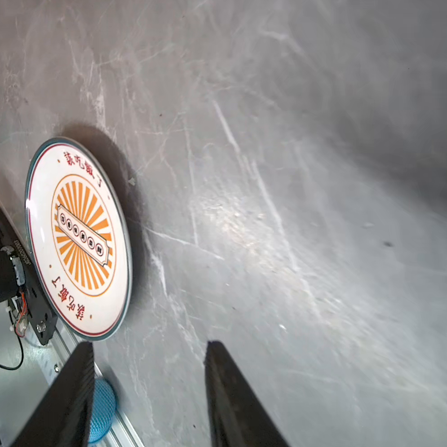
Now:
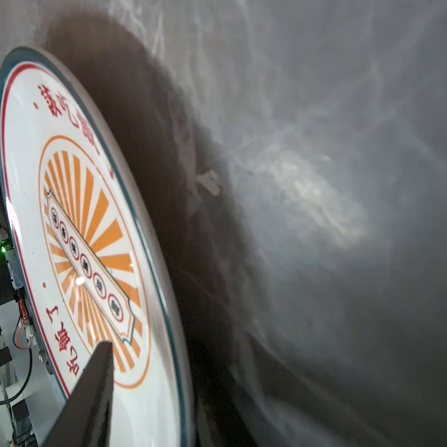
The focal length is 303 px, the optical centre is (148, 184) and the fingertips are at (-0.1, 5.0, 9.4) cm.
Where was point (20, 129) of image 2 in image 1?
[45, 173]
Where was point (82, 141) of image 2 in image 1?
[85, 175]
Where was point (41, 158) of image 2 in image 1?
[56, 187]
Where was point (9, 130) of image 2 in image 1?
[37, 174]
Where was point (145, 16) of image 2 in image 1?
[110, 130]
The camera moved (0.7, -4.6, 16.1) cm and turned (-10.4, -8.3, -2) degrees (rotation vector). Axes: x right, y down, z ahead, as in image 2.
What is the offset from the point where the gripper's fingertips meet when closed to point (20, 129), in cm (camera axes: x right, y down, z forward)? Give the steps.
Same point in image 1: (45, 173)
Lens distortion: small
Corrected for the turn = (45, 173) rotated by (10.4, 8.3, 2) degrees = (92, 116)
Parallax in x = 92 - 20 = 72 px
Pixels from centre = 92 - 148 = -56 px
Depth = (focal length * move right - pixels from centre * move ahead) / parallax = (303 * 0.7 - (-56) * 16.1) / 72 = (212.1 - (-901.6)) / 72 = 1113.7 / 72 = 15.5 cm
Right of the camera ≈ -6.5 cm
Down from the camera ≈ -2.6 cm
Offset = (right, down, depth) - fingertips = (-6.5, -2.6, 15.5) - (-0.1, 5.0, 9.4) = (-6.4, -7.6, 6.1) cm
If I closed now, would that point be between the fingertips? no
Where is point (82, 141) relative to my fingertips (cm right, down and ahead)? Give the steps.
Same point in image 1: (85, 175)
Lens distortion: small
Corrected for the turn = (85, 175) rotated by (10.4, 8.3, 2) degrees = (130, 118)
Parallax in x = 130 - 82 = 48 px
Pixels from centre = 130 - 148 = -18 px
Depth = (focal length * move right - pixels from centre * move ahead) / parallax = (303 * 0.7 - (-18) * 16.1) / 48 = (212.1 - (-289.8)) / 48 = 501.9 / 48 = 10.5 cm
Right of the camera = (x - centre x) * depth / focal length = (82 - 148) * 10.5 / 303 = -2.3 cm
Down from the camera = (y - centre y) * depth / focal length = (141 - 184) * 10.5 / 303 = -1.5 cm
Offset = (right, down, depth) - fingertips = (-2.3, -1.5, 10.5) - (-0.1, 5.0, 9.4) = (-2.2, -6.5, 1.1) cm
If I closed now, would that point be between the fingertips? no
